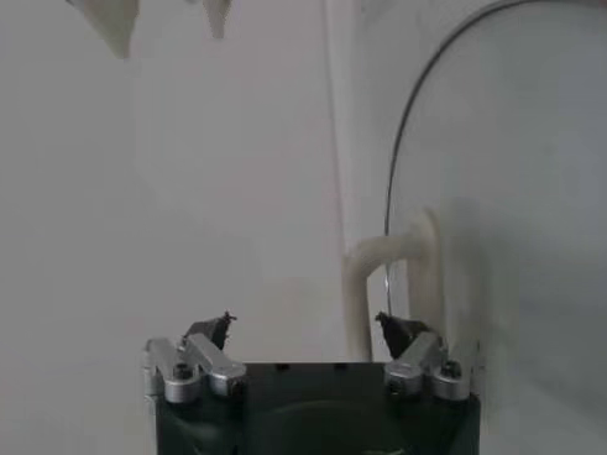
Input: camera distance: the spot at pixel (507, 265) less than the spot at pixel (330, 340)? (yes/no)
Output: Yes.
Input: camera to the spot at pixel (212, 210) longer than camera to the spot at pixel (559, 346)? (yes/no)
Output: Yes.
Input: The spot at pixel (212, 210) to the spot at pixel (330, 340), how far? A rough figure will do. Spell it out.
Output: Twenty-four centimetres.
